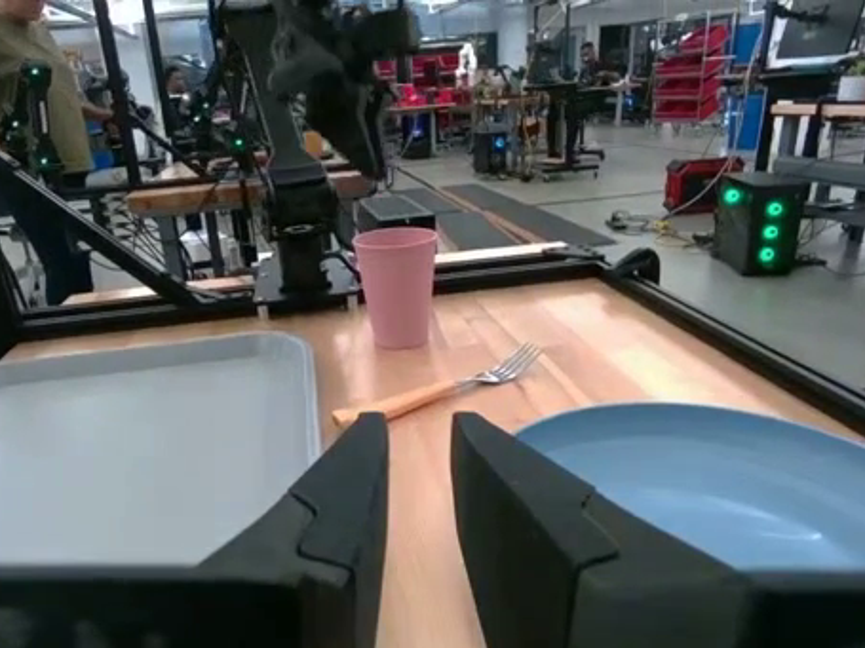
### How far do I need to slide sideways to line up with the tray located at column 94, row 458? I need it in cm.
My estimate is 22cm left.

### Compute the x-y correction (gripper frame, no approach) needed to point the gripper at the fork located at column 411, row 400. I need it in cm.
The gripper should go 2cm right and 16cm down.

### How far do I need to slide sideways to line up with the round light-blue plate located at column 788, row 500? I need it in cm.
My estimate is 22cm right.

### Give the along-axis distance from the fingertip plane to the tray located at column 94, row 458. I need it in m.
Estimated 0.30m.

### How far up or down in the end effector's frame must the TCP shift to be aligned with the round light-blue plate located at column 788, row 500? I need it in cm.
The gripper should go 14cm down.

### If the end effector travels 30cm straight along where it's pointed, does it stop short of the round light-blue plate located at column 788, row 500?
no

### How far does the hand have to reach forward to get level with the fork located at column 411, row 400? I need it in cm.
About 34cm, forward only.

